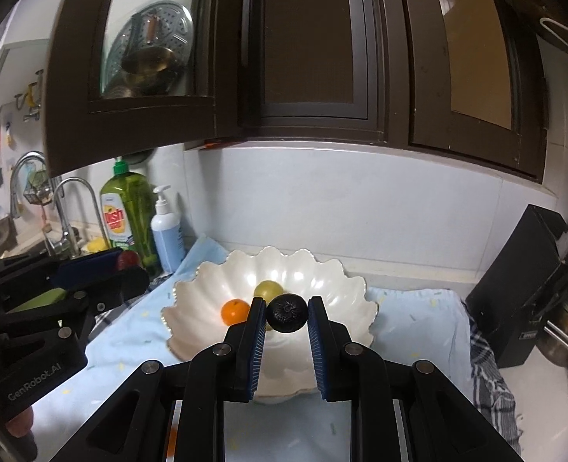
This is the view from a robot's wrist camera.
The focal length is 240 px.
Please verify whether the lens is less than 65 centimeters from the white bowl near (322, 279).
Yes.
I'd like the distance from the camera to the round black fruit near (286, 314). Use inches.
4.5 inches.
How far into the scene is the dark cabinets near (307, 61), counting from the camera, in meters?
0.427 meters.
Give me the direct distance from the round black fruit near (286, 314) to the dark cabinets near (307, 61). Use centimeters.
52.0 centimeters.
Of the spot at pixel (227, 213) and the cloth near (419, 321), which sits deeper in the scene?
The spot at pixel (227, 213).
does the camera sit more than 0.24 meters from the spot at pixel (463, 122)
Yes.
